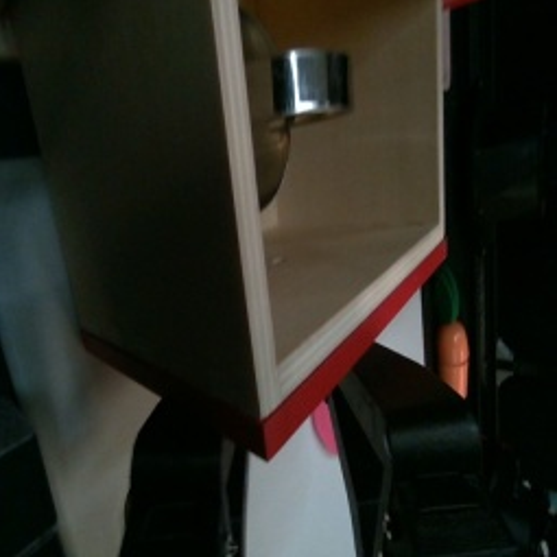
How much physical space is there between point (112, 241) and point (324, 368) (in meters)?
0.055

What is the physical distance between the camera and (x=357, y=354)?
88 mm

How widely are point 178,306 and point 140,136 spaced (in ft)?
0.087

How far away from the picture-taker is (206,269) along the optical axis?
6.3 cm

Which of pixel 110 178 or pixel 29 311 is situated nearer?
pixel 110 178

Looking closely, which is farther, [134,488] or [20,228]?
[20,228]

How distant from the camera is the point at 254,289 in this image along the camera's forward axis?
59mm

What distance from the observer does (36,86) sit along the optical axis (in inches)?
3.48

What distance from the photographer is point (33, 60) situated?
86 mm

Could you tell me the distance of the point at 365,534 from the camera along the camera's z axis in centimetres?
9.9

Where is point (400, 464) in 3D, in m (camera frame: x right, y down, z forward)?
(0.026, 0.029, 0.072)

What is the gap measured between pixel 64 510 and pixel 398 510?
104 millimetres

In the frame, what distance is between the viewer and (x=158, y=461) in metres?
0.070

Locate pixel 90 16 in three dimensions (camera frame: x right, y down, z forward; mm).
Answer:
(-38, -40, 69)

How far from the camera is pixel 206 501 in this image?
0.229 ft

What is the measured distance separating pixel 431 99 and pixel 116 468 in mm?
145

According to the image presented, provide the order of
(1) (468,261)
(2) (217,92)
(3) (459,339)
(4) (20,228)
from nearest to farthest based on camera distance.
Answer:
(2) (217,92) → (4) (20,228) → (3) (459,339) → (1) (468,261)

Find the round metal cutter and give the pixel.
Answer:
(309,84)
